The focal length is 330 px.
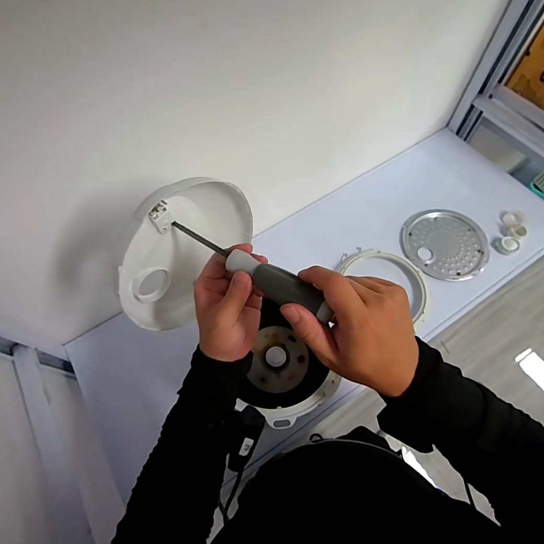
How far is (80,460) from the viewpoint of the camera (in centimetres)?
61.3

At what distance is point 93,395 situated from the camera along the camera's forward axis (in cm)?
65.2

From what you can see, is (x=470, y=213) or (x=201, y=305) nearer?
(x=201, y=305)

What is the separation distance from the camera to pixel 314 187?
797mm

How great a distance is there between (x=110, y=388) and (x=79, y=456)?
125 mm

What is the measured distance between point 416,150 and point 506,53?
26.8 centimetres

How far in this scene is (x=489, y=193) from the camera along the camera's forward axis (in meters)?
0.844

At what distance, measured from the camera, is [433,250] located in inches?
29.82

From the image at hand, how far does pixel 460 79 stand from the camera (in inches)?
31.72

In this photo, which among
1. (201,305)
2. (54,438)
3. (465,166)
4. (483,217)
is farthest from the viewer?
(465,166)

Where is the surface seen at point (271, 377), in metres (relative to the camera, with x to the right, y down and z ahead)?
(0.000, 0.180, 0.562)

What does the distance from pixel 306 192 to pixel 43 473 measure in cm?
72.0

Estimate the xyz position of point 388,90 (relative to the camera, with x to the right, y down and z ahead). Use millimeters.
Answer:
(256, -399, 730)

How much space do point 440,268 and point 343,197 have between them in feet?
0.905

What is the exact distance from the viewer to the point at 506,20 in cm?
69.9

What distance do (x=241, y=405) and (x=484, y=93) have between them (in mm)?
965

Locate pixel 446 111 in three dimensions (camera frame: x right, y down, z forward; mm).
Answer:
(466, -428, 882)

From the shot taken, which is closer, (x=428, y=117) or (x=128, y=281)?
(x=128, y=281)

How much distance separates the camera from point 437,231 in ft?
2.547

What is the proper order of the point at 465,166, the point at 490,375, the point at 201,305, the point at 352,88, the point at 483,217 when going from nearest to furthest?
the point at 201,305 → the point at 352,88 → the point at 483,217 → the point at 465,166 → the point at 490,375

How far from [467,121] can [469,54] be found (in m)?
0.207

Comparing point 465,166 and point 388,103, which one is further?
point 465,166

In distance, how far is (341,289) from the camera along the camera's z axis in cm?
26.7
